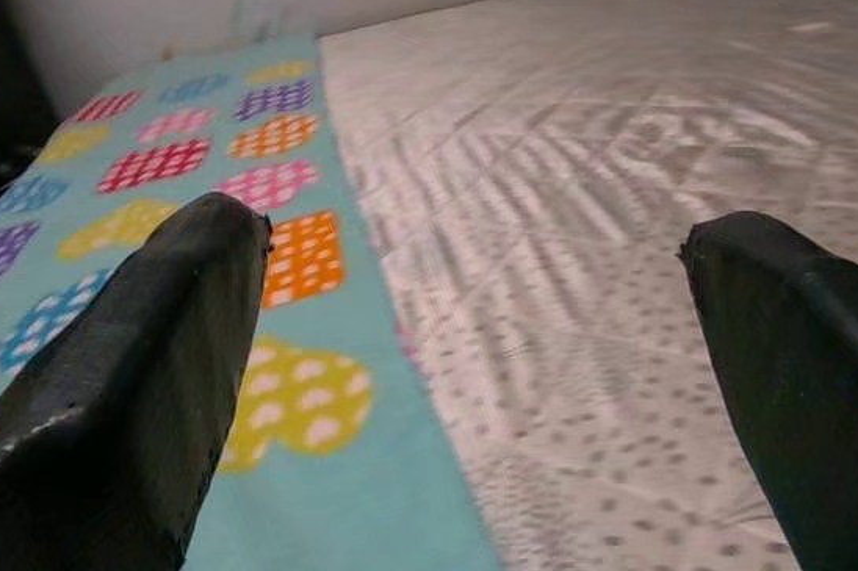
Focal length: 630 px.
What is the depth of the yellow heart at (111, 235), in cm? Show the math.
True size ~ 11.8 cm
Endpoints: (68, 259), (171, 203)
Size in the image = sqrt((171 - 68)**2 + (259 - 203)**2) = 117 px
Distance from the camera = focal length * true size / size in the image = 630 * 11.8 / 117 = 63.5 cm
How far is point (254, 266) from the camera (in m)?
0.096
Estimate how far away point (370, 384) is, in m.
0.395
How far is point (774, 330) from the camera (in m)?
0.078
